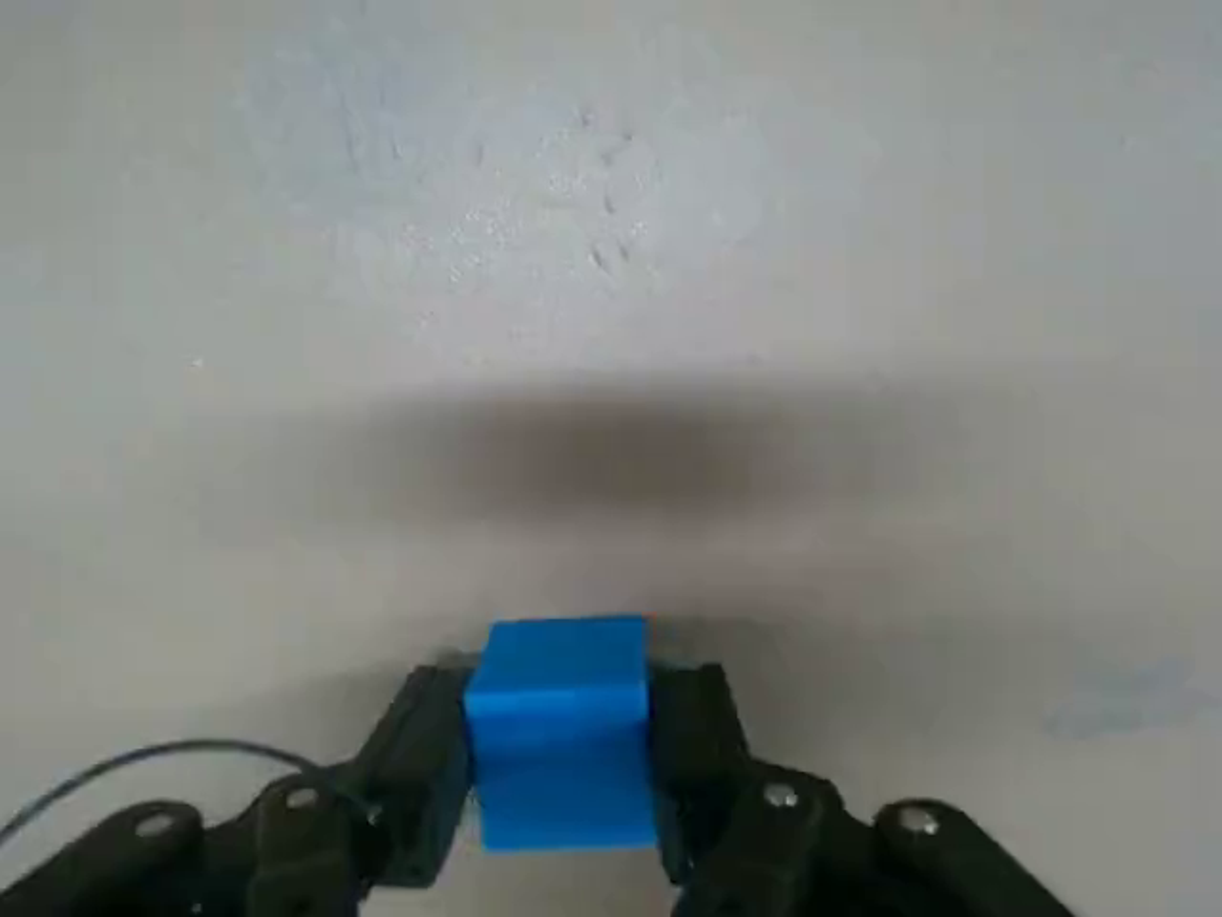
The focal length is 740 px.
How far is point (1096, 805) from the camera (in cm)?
18.1
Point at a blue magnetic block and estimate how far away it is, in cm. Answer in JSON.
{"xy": [558, 730], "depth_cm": 13.2}
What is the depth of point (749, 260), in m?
0.159
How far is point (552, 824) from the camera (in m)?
0.136
